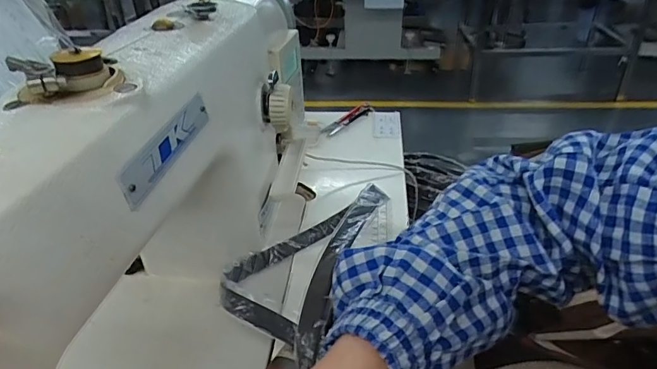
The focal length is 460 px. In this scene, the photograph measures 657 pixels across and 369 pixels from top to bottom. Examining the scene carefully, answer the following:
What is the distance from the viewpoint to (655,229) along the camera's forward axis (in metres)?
0.240

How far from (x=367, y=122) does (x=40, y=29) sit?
1.528 ft

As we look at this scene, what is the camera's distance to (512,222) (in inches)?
10.32

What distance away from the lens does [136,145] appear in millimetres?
235

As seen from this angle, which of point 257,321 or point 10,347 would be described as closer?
point 10,347

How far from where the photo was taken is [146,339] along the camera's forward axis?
377 millimetres

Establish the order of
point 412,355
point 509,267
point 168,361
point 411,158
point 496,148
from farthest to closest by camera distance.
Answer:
point 496,148 > point 411,158 > point 168,361 > point 509,267 > point 412,355

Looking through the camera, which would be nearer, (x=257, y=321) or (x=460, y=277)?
(x=460, y=277)

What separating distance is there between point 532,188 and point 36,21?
0.655 metres

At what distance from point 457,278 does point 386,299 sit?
38 millimetres

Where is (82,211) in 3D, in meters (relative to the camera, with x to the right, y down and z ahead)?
(-0.104, 0.012, 0.195)

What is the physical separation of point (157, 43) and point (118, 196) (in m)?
0.171

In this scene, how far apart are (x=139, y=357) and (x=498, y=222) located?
0.288 m

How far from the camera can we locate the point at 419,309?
21.8cm

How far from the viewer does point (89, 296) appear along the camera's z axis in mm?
197

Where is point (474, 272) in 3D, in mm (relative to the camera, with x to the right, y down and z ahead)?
(80, 48, 253)

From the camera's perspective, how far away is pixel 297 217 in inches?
20.32

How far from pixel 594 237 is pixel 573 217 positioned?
1.6 centimetres

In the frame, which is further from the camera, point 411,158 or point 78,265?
point 411,158

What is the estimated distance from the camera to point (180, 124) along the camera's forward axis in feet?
0.911

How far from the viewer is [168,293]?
0.421 metres

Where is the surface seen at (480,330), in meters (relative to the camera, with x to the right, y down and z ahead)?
(0.077, 0.075, 0.235)

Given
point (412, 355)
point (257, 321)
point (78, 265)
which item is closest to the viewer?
point (78, 265)
